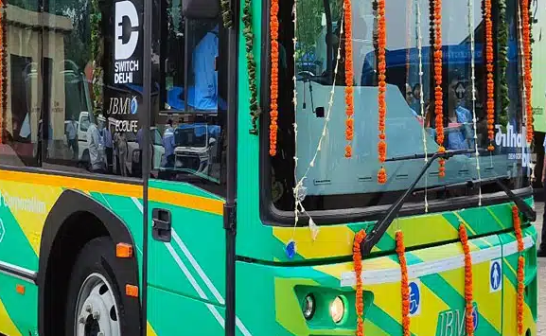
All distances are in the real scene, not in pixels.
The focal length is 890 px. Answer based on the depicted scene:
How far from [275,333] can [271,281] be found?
0.22m

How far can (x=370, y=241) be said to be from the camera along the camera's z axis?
3874 millimetres

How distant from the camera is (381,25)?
13.3 ft

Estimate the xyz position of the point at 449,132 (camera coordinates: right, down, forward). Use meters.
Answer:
(0.88, -0.18, 4.42)

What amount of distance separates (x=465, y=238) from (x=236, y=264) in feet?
4.12

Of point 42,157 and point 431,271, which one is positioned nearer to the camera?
point 431,271

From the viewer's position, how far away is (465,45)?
4552 millimetres

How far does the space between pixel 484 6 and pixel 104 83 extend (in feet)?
6.81

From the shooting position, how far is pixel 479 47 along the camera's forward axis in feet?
15.2

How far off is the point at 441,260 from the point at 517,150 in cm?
101

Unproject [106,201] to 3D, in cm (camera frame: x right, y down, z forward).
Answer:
(-89, 18, 473)

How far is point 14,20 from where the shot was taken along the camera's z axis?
18.8 ft

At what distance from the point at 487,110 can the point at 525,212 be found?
0.64 m

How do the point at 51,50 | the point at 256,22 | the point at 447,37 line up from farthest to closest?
the point at 51,50 > the point at 447,37 > the point at 256,22

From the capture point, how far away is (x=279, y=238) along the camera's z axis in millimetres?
3706

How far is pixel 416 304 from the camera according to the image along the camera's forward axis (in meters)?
4.14

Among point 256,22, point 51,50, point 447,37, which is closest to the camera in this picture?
point 256,22

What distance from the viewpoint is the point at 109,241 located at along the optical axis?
15.7 feet

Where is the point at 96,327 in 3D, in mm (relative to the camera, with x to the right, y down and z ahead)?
(-981, 883, 4951)

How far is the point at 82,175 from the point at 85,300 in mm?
706

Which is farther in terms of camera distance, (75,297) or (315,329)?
(75,297)

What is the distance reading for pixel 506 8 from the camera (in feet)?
15.9

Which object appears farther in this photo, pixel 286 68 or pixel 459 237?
pixel 459 237
